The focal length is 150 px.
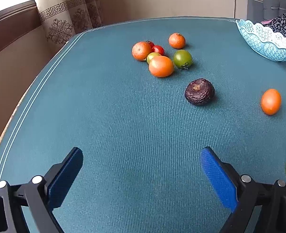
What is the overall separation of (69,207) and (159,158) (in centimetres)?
11.6

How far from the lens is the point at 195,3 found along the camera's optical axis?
1.126 metres

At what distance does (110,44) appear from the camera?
0.356 m

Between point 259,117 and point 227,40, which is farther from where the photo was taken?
point 227,40

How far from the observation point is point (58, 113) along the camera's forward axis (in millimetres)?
213

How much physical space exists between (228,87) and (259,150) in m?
0.116

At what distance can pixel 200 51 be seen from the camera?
287mm

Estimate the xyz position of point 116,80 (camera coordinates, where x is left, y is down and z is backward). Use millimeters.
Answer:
(48, -64, -249)

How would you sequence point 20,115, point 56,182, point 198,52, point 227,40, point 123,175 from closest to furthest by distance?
1. point 56,182
2. point 123,175
3. point 20,115
4. point 198,52
5. point 227,40

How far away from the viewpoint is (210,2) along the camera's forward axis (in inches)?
43.24

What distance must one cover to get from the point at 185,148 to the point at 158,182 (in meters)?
0.048

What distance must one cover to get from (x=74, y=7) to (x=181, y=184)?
922mm

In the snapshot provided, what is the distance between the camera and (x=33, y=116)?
21.7cm

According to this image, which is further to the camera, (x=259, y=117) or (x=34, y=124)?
(x=34, y=124)

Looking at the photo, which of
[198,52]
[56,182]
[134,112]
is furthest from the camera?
[198,52]

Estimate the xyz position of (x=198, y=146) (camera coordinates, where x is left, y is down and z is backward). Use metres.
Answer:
(-0.063, 0.034, -0.156)

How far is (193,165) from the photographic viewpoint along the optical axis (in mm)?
143

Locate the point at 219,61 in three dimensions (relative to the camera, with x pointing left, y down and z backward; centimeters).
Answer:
(-15.9, -11.1, -25.7)

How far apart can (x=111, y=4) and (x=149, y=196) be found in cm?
161.3

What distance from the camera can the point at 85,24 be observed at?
27.21 inches

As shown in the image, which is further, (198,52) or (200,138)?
(198,52)

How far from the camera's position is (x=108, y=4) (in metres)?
1.137
